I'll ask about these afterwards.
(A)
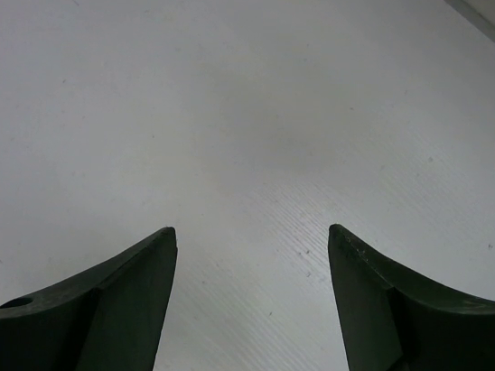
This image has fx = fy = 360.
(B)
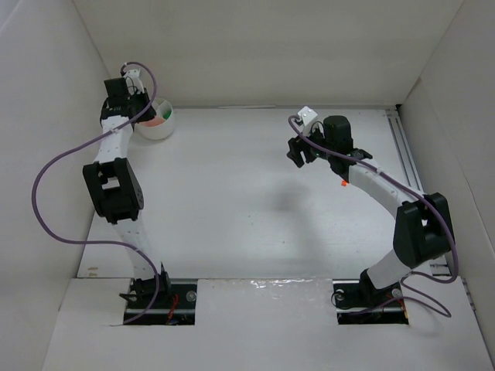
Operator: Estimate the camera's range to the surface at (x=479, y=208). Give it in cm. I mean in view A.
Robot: 31.0 centimeters
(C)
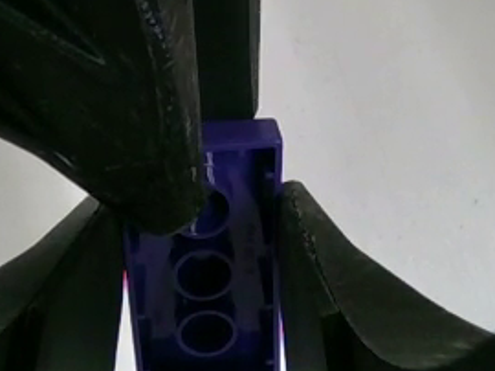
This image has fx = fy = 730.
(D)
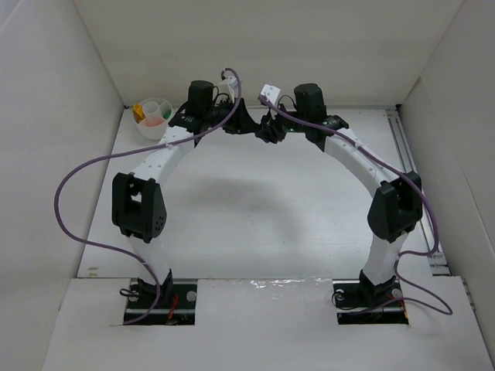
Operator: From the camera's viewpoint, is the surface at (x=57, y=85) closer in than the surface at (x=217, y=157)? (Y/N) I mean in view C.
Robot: Y
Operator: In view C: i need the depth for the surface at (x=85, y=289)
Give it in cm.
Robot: 10.3 centimeters
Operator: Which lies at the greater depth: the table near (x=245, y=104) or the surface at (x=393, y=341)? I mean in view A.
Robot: the table near (x=245, y=104)
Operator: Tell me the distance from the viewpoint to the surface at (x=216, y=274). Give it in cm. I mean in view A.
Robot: 29.3 centimeters
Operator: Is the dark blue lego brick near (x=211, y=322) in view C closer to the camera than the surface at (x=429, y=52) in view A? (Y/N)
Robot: Y
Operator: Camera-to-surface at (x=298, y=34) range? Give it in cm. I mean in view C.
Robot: 40.0 centimeters
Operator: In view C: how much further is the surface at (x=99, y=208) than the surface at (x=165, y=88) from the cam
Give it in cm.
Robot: 2.2 centimeters
